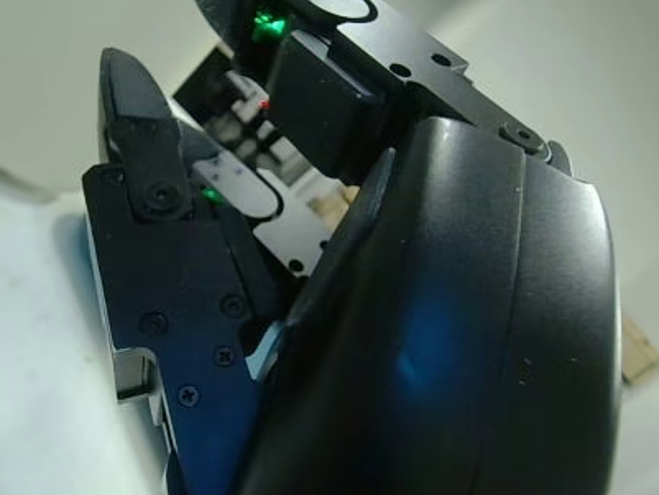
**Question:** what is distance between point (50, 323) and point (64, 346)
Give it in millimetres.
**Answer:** My estimate is 11 mm.

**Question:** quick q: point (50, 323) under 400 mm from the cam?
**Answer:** Yep

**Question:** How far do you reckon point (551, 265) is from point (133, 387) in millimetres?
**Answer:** My estimate is 63 mm.

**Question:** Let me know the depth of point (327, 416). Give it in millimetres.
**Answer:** Approximately 56 mm.

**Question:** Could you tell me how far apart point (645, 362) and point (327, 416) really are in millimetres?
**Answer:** Best guess: 3473 mm.

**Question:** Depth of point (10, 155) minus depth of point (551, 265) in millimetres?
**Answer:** Just about 140 mm.

